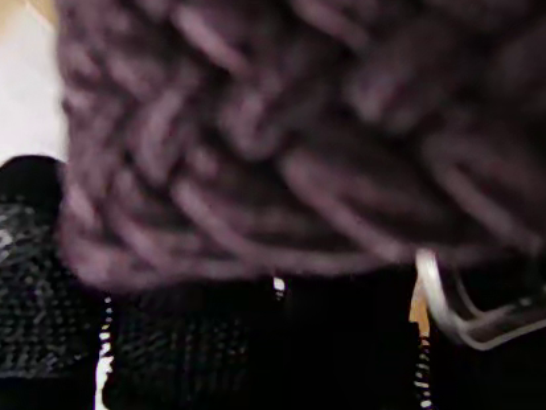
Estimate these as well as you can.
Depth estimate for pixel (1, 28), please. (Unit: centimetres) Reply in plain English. The depth is 41.7 centimeters.
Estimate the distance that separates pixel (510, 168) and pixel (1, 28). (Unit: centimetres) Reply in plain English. I get 40.9 centimeters.
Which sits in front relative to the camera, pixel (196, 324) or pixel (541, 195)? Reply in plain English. Pixel (541, 195) is closest.
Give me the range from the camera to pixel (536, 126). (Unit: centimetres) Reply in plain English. Depth: 5.9 centimeters.
